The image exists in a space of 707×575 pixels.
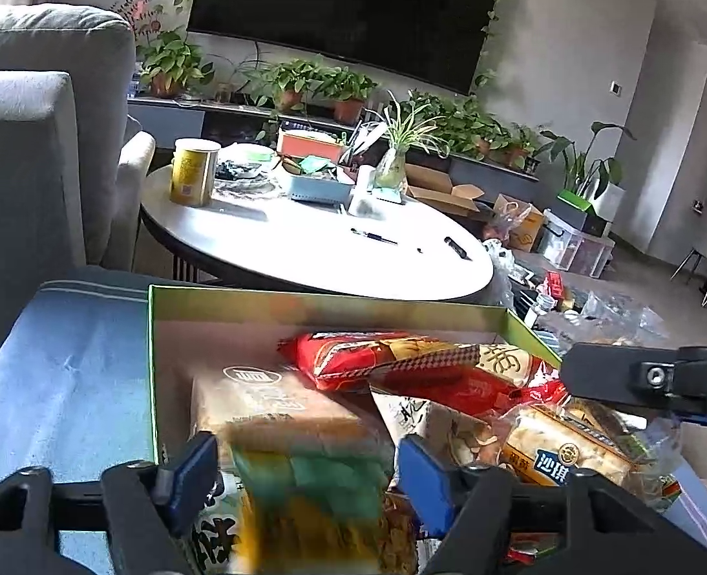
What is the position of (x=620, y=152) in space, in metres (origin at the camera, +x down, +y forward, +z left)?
(-1.136, 3.461, -2.214)

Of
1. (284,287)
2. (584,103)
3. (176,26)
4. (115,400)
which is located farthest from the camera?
(584,103)

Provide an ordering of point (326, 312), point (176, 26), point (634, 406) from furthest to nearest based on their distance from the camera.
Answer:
point (176, 26) > point (326, 312) > point (634, 406)

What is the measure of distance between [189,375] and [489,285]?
0.766 metres

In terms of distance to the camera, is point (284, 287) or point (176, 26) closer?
point (284, 287)

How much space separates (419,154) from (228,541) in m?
2.529

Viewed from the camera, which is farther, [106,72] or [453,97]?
[453,97]

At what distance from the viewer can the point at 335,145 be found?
4.030 ft

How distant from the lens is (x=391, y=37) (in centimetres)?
234.5

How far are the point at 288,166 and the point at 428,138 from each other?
163.5cm

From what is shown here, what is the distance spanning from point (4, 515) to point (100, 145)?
1.622 ft

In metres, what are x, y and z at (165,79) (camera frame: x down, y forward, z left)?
(-0.971, 1.963, 0.833)

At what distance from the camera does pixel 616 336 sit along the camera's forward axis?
35.2cm

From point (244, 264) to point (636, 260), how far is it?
3994mm

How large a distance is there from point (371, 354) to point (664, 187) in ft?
14.548

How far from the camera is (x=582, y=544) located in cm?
6.4

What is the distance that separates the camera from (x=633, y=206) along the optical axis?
151.52 inches

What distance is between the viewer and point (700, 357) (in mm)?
104

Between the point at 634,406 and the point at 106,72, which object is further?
the point at 106,72

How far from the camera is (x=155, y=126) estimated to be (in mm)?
2021

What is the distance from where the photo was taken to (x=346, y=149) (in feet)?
4.158

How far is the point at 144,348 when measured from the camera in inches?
12.37

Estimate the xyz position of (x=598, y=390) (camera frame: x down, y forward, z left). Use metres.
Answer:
(0.029, 0.129, -0.073)
